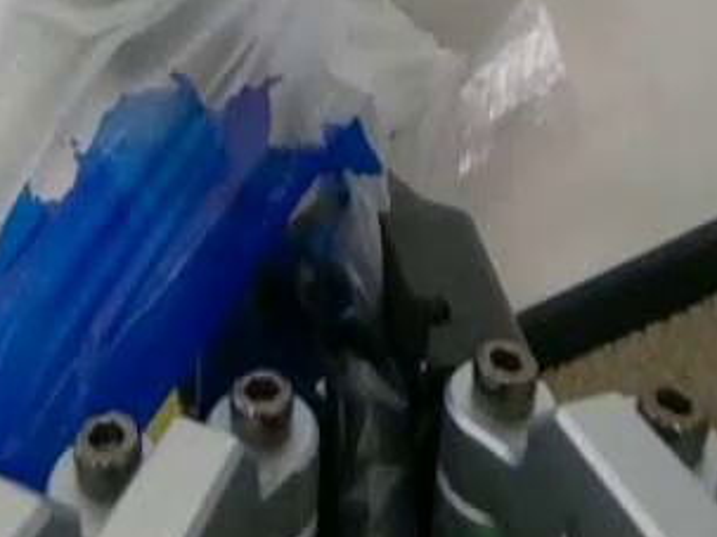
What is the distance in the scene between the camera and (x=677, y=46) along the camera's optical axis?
0.48m

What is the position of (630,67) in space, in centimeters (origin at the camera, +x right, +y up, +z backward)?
(16.1, 9.1, -48.4)

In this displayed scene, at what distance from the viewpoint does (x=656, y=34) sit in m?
0.47

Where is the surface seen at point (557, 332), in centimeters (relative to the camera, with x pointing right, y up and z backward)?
(13.9, -3.3, -58.4)

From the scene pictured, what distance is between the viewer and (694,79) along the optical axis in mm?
497

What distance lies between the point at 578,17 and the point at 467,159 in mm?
92

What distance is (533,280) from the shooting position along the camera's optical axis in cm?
56.3

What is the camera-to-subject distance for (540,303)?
0.58m

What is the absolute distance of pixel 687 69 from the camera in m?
0.49

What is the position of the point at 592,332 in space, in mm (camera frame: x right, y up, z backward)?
(165, -33, -587)

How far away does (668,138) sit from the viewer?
51.7 cm

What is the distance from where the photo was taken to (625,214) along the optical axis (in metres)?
0.55

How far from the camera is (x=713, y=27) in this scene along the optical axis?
47.9 cm
